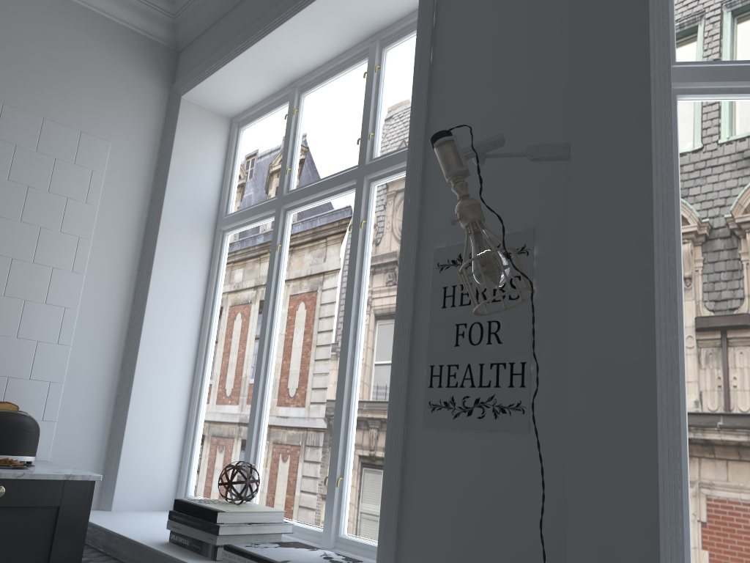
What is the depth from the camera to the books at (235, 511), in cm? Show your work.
Edges: (173, 507), (284, 516)
True size across the line of sight ≈ 38.4 cm
Size in pixels = √((284 − 173)² + (516 − 507)²) = 111 px
Focal length ≈ 650 px
Distance = focal length × true size ÷ size in pixels = 650 × 38.4 ÷ 111 = 224.9 cm
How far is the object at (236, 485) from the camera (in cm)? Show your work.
Edges: (238, 461), (238, 504)
True size across the line of sight ≈ 15.5 cm
Size in pixels = 504 − 461 = 43 px
Distance = focal length × true size ÷ size in pixels = 650 × 15.5 ÷ 43 = 234.3 cm
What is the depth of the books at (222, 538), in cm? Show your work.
Edges: (166, 528), (292, 533)
True size across the line of sight ≈ 42.9 cm
Size in pixels = √((292 − 166)² + (533 − 528)²) = 126 px
Distance = focal length × true size ÷ size in pixels = 650 × 42.9 ÷ 126 = 221.3 cm
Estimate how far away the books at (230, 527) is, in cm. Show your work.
Edges: (168, 519), (291, 532)
True size across the line of sight ≈ 42.6 cm
Size in pixels = √((291 − 168)² + (532 − 519)²) = 124 px
Distance = focal length × true size ÷ size in pixels = 650 × 42.6 ÷ 124 = 223.3 cm
